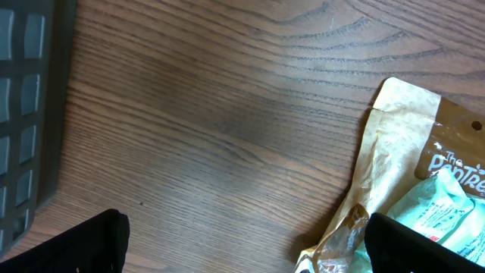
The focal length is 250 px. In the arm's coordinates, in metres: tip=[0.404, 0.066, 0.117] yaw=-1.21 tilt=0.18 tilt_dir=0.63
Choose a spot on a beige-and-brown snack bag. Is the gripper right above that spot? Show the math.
Beige-and-brown snack bag: at (423, 137)
Going straight down, the gripper lands at: (249, 136)
Gap right in the image ≈ 0.133 m
Gap up in the image ≈ 0.007 m
Image right, in the arm's axes = (cos(yaw), sin(yaw)) = (cos(-1.21), sin(-1.21)) = (0.353, -0.936)
Image up, in the arm's axes = (-sin(yaw), cos(yaw)) = (0.936, 0.353)
Move = gap right · image right + gap up · image up = 0.133 · (0.353, -0.936) + 0.007 · (0.936, 0.353) = (0.054, -0.122) m
Target = tip + move = (0.404, 0.066) + (0.054, -0.122) = (0.458, -0.056) m
Distance to move = √(0.054² + (-0.122)²) = 0.133 m
Lined up (within 0.02 m)? 0.133 ≥ 0.02, so no
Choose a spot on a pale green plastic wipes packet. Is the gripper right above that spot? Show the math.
Pale green plastic wipes packet: at (440, 211)
Going straight down, the gripper lands at: (249, 136)
Gap right in the image ≈ 0.124 m
Gap up in the image ≈ -0.030 m
Image right, in the arm's axes = (cos(yaw), sin(yaw)) = (cos(-1.21), sin(-1.21)) = (0.353, -0.936)
Image up, in the arm's axes = (-sin(yaw), cos(yaw)) = (0.936, 0.353)
Move = gap right · image right + gap up · image up = 0.124 · (0.353, -0.936) + (-0.030) · (0.936, 0.353) = (0.016, -0.127) m
Target = tip + move = (0.404, 0.066) + (0.016, -0.127) = (0.420, -0.061) m
Distance to move = √(0.016² + (-0.127)²) = 0.128 m
Lined up (within 0.02 m)? 0.128 ≥ 0.02, so no
